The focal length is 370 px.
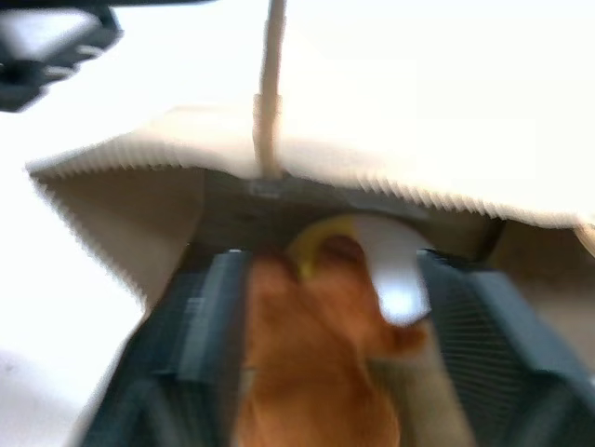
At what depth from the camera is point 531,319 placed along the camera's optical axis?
63mm

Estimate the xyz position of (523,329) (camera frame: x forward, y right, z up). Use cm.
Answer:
(6.1, 3.9, -1.8)

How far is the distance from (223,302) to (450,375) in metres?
0.054

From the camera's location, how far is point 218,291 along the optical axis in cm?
6.8

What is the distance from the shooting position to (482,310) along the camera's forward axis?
2.61 inches

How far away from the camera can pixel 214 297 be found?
0.066 metres

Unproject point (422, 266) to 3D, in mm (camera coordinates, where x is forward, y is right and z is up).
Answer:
(100, 36, -12)

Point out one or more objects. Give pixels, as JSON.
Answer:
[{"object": "reddish-brown plush", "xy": [307, 373]}]

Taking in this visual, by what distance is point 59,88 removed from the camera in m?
0.403

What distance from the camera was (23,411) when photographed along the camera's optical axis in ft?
0.564

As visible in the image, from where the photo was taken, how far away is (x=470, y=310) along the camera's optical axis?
70mm

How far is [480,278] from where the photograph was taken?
0.071 m
